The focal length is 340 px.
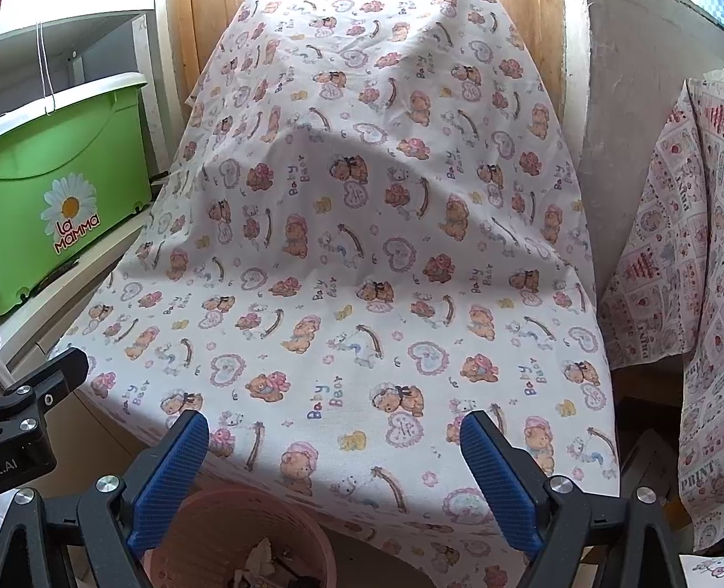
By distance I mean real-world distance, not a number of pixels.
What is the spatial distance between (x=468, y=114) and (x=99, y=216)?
0.579 metres

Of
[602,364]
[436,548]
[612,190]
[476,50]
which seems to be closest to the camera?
[602,364]

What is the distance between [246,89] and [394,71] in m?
0.198

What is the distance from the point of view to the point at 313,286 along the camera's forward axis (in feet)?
1.115

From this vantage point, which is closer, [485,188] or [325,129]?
[325,129]

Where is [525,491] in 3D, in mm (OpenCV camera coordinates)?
(41, 47, 65)

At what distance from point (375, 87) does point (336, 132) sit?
0.271 feet

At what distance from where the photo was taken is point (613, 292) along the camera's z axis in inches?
17.11

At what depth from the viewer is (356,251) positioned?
1.114 ft

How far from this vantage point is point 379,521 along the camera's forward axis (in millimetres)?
186

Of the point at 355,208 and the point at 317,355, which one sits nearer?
the point at 317,355

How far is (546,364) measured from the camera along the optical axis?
0.838 feet

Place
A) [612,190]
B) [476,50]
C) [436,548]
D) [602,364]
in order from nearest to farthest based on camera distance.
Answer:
1. [602,364]
2. [436,548]
3. [476,50]
4. [612,190]

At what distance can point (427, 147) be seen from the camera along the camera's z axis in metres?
0.309

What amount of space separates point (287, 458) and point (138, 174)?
59.1cm

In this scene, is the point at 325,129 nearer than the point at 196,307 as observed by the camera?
Yes

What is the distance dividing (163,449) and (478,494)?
0.576ft

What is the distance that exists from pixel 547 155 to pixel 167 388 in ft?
1.575

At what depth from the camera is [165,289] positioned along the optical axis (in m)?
0.356

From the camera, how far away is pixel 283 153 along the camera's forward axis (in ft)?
1.038

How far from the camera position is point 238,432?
208 mm

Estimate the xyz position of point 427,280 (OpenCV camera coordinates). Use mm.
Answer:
(68, -14, 346)

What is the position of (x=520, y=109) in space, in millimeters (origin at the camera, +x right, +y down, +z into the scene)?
(202, -233, 345)
